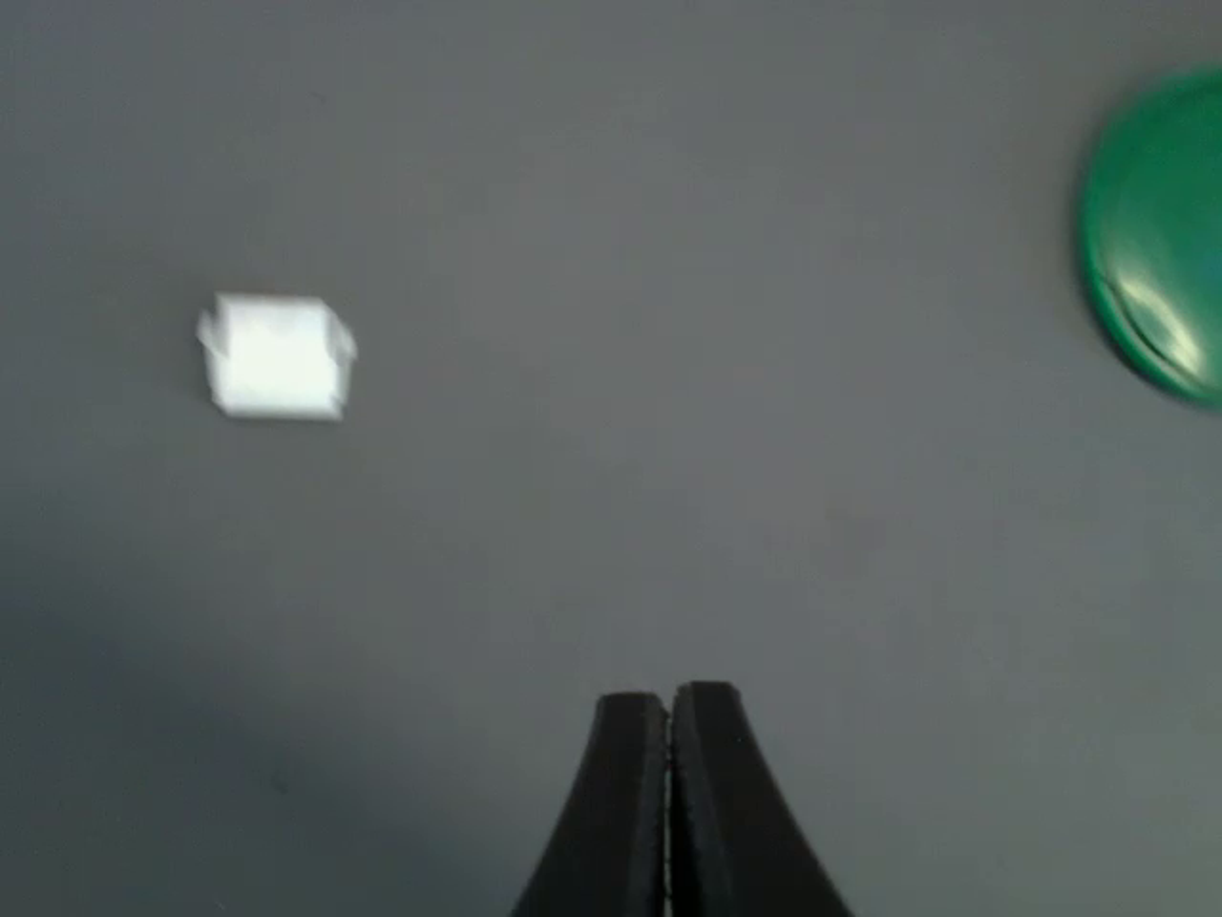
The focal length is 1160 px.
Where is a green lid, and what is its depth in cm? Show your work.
Position in the image: (1159, 232)
Edge pixels: (1148, 88), (1148, 381)
Apparent size = 381 − 88 = 293 px
Real size ≈ 7.8 cm
Depth = focal length × real size / apparent size = 1160 × 7.8 / 293 = 30.9 cm
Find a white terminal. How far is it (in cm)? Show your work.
Position in the image: (279, 360)
Edge pixels: (205, 354), (354, 360)
Apparent size = √((354 − 205)² + (360 − 354)²) = 149 px
Real size ≈ 3.2 cm
Depth = focal length × real size / apparent size = 1160 × 3.2 / 149 = 24.9 cm
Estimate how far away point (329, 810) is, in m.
0.267
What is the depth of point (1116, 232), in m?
0.306
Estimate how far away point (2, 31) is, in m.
0.257
